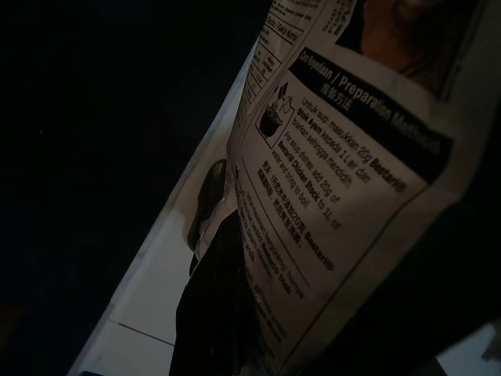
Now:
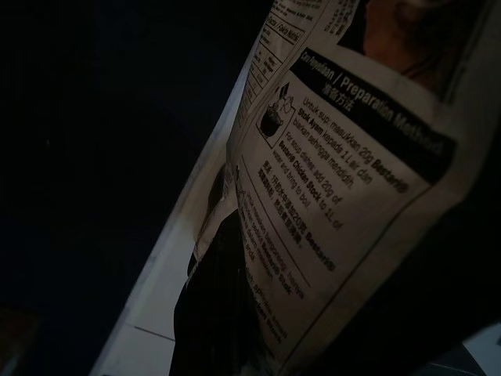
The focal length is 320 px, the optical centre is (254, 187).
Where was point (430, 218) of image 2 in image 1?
on the gripper
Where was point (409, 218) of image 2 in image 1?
on the gripper
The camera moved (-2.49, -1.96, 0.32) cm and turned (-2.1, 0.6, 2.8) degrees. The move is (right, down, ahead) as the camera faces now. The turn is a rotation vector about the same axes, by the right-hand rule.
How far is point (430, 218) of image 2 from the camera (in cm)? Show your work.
In image 1: it moves with the camera, so can't triangulate
Estimated depth ≈ 6.1 cm
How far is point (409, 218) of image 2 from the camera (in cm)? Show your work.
In image 1: it moves with the camera, so can't triangulate
Estimated depth ≈ 6.4 cm
